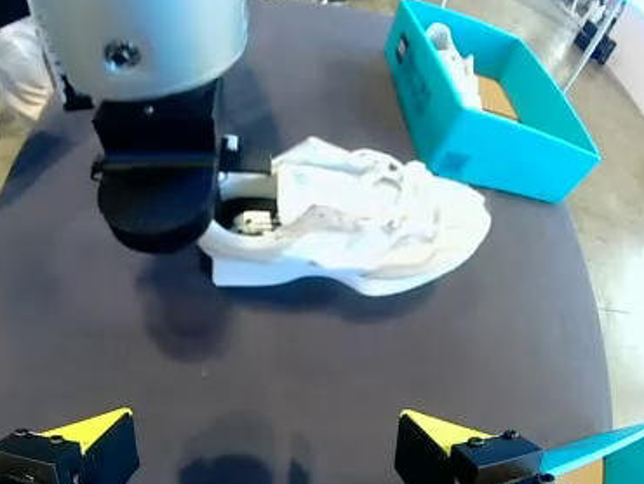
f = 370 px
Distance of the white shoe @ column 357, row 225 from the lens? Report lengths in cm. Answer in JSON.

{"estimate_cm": 29.1}

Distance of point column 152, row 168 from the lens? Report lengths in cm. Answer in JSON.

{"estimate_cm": 19.0}

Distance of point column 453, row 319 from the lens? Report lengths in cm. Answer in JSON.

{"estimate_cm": 43.0}

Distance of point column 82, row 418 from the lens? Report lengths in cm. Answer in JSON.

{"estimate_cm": 28.7}

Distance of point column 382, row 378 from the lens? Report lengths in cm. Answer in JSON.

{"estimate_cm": 37.7}

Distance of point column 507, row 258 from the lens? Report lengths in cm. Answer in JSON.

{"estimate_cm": 49.7}

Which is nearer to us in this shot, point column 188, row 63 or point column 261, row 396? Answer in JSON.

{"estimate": "point column 188, row 63"}

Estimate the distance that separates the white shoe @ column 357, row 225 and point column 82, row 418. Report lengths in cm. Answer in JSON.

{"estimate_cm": 33.4}

